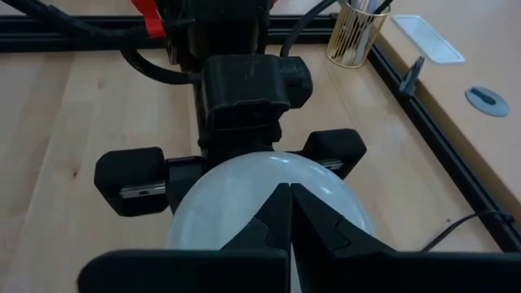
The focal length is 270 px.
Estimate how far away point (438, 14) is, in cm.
64.7
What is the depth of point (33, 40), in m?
0.40
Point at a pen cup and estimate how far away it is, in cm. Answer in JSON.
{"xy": [359, 24], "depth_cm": 43.5}
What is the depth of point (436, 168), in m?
0.37
